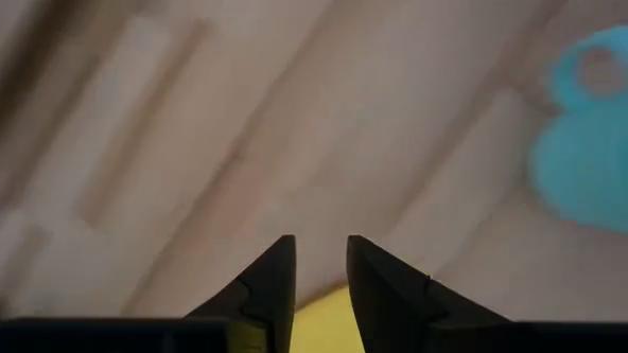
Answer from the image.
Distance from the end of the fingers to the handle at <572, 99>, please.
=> 25.2 centimeters
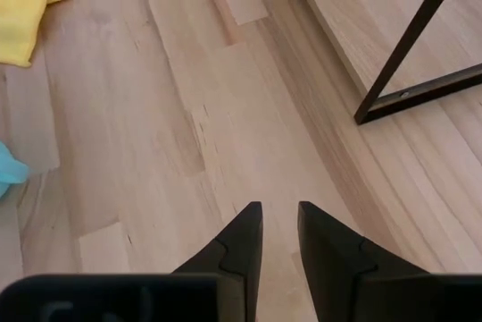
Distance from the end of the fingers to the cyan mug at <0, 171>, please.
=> 26.2 centimeters
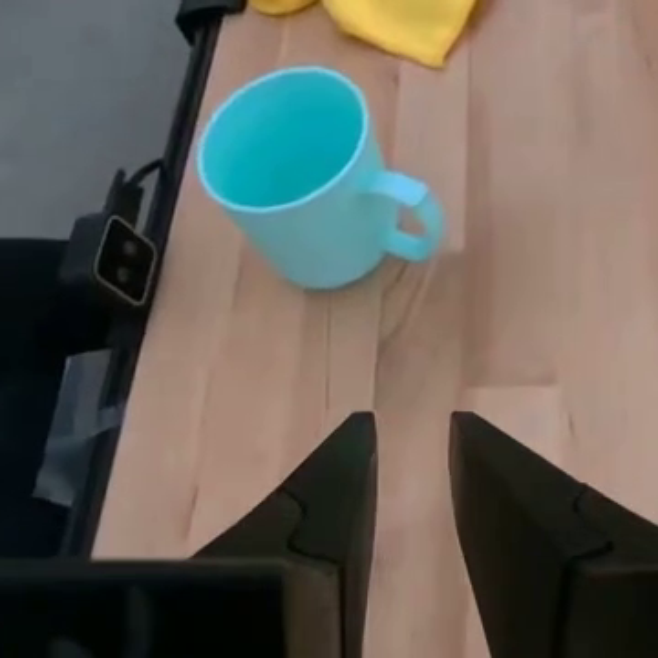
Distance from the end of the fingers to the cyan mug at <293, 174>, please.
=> 24.9 centimeters
